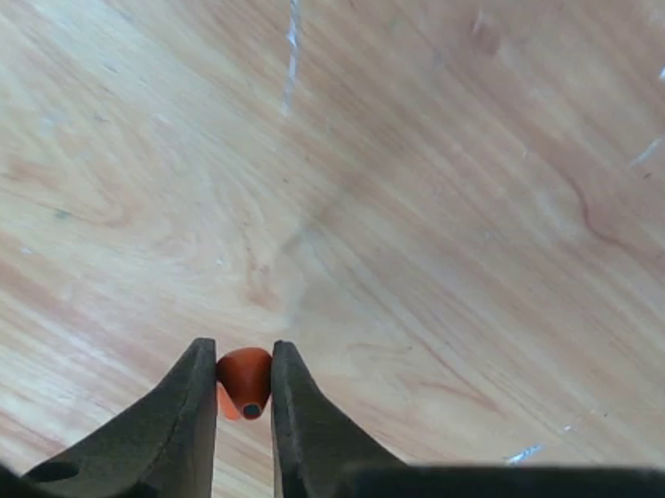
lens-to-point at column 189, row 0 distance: 138mm.
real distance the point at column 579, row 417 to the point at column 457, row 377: 45mm.
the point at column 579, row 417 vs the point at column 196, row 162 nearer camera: The point at column 196, row 162.
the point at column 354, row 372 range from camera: 198mm.
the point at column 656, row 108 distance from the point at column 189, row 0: 110mm.
